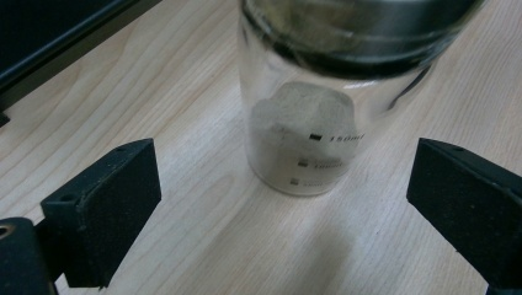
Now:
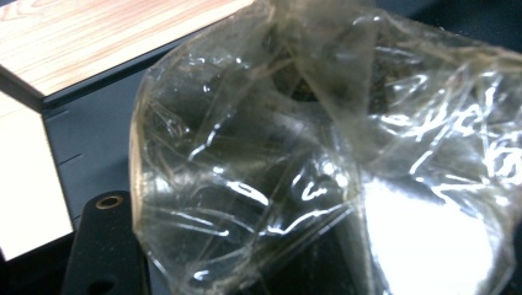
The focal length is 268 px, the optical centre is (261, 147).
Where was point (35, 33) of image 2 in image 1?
out of view
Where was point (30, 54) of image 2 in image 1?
out of view
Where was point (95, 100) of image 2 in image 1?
out of view
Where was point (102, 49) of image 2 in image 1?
out of view
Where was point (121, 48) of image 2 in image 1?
out of view
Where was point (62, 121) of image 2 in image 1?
out of view
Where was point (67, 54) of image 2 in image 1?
out of view
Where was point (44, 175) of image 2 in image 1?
out of view
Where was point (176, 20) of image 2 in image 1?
out of view
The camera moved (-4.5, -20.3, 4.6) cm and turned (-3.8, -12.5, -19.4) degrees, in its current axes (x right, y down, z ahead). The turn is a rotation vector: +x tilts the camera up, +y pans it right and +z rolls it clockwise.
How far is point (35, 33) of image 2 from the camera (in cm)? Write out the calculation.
In image 1: out of view, so can't triangulate
Estimated depth ≈ 23.7 cm
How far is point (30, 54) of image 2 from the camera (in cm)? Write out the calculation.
In image 1: out of view, so can't triangulate
Estimated depth ≈ 22.8 cm
